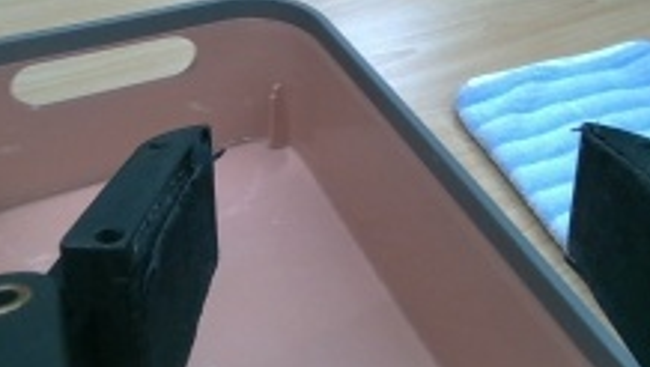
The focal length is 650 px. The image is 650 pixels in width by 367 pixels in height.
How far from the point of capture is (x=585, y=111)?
0.374 metres

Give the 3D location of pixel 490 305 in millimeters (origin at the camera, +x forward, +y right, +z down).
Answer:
(224, 57, 41)

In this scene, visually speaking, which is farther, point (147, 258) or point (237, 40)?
point (237, 40)

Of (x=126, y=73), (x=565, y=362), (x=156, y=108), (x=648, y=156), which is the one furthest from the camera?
(x=126, y=73)

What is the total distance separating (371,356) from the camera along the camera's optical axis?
27.3 centimetres

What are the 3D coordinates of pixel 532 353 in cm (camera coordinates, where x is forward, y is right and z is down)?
(21.0, 6.6, 5.4)

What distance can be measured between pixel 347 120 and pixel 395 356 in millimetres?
102

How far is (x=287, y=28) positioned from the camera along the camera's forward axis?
12.17 inches

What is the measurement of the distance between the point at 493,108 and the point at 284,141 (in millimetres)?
123

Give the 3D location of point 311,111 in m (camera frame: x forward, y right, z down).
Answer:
(0.320, -0.007, -0.036)

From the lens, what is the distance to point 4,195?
0.308m

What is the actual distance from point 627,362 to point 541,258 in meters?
0.037

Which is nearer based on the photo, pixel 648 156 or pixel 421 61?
pixel 648 156

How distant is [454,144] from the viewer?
1.218ft

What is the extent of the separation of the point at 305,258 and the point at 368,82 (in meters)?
0.090

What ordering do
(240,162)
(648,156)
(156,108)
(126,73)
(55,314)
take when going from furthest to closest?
(126,73), (240,162), (156,108), (648,156), (55,314)

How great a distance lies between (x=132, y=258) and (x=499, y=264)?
16.5 centimetres

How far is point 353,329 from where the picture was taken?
0.281 meters

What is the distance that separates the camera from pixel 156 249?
76 mm

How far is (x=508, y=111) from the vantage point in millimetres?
372

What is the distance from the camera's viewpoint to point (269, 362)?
0.882 feet

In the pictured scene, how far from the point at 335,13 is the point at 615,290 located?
401mm

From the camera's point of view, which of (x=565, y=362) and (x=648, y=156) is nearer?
(x=648, y=156)
